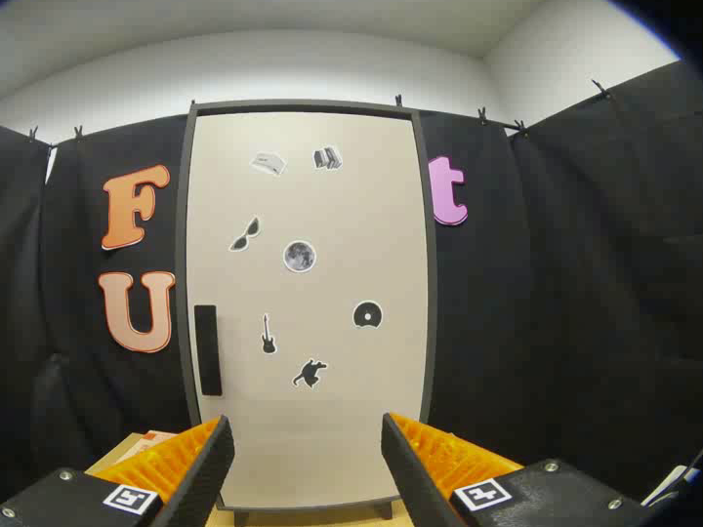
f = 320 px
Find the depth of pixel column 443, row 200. 115.1 cm.
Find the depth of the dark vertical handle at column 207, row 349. 36.4 cm.
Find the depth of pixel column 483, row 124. 121.4 cm.
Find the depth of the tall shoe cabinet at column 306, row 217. 41.8 cm.
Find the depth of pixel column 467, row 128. 121.7 cm.
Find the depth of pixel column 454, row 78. 127.5 cm.
